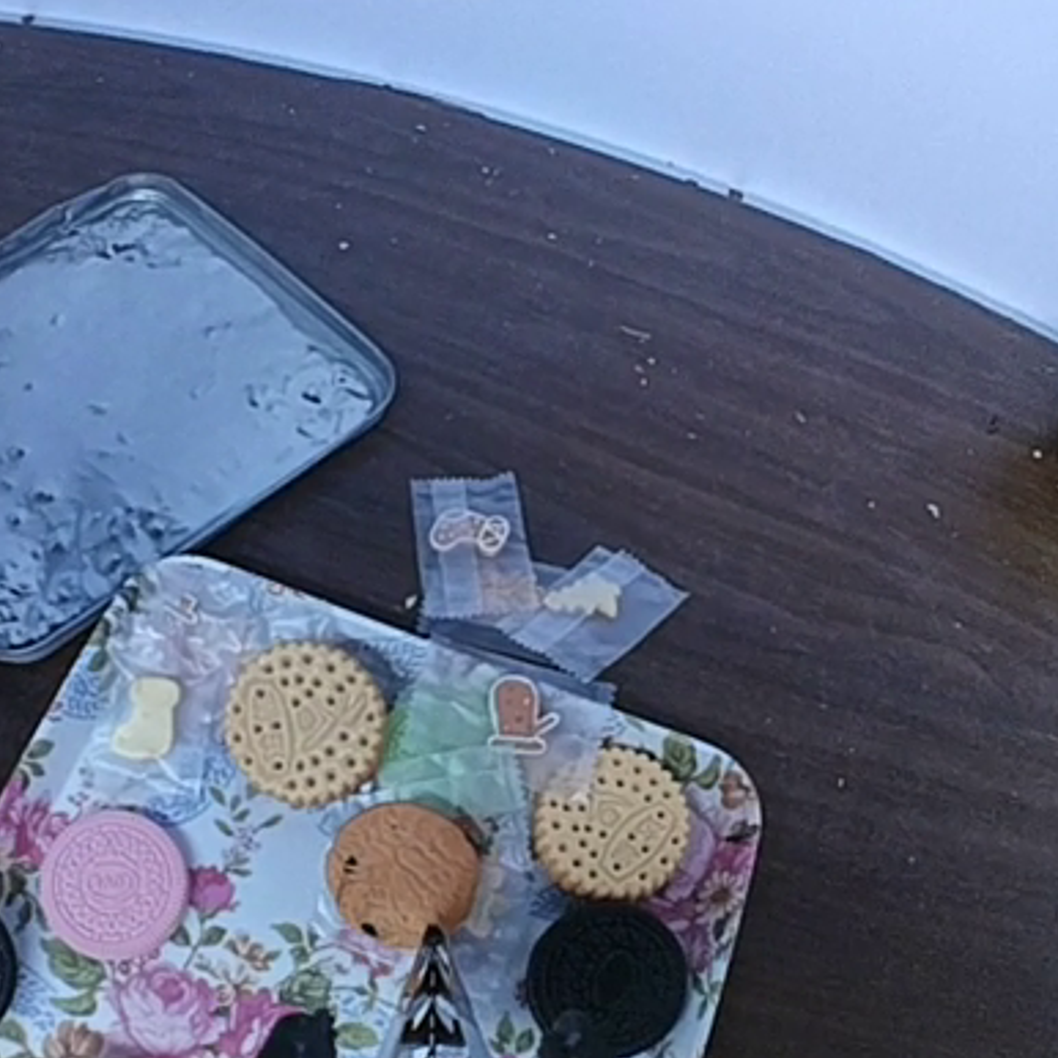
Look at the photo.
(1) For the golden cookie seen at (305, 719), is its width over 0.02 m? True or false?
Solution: true
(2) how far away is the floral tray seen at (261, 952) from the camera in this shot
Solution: 0.24 m, roughly.
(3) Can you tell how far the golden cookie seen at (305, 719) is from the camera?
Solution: About 0.26 m.
